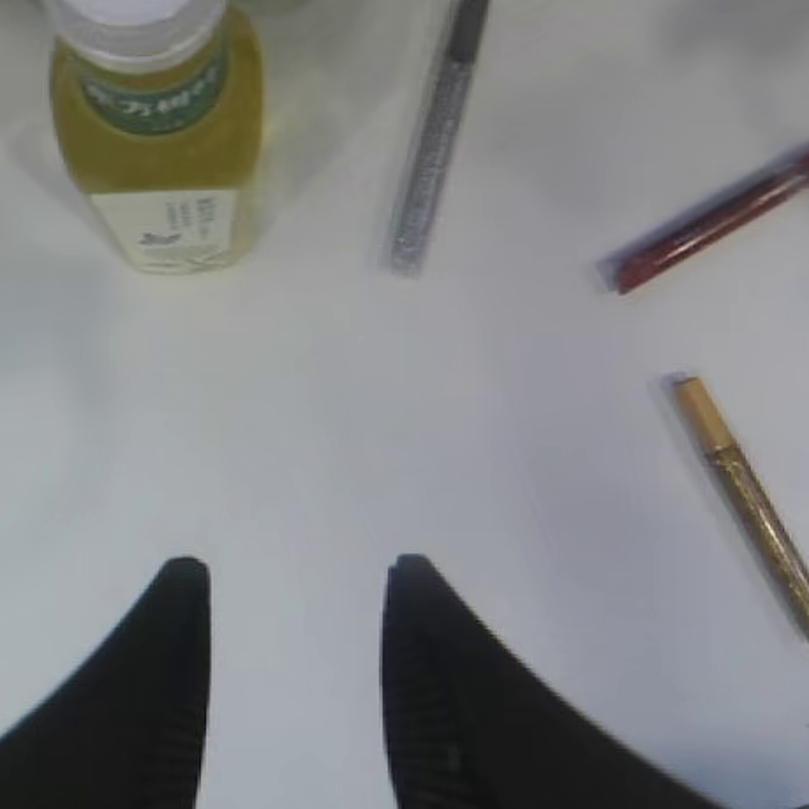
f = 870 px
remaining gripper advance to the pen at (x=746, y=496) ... 232 mm
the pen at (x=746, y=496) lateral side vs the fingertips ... right
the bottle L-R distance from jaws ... left: 31 mm
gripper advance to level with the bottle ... 107 mm
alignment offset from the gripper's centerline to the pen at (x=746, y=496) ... right: 195 mm, down: 104 mm
